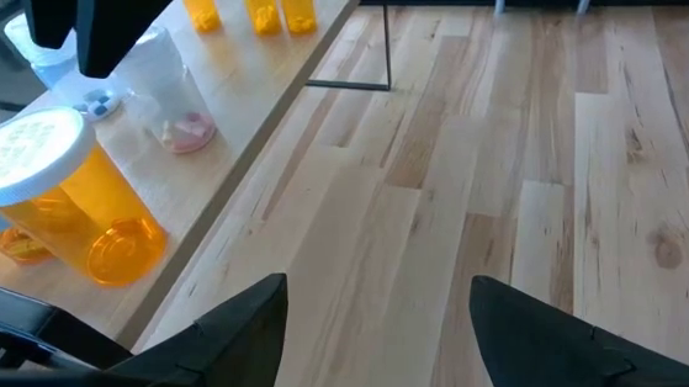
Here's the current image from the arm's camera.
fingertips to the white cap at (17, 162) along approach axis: 1.3 in
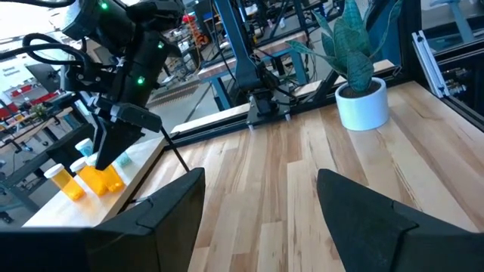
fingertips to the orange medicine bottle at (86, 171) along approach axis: 9.3 in
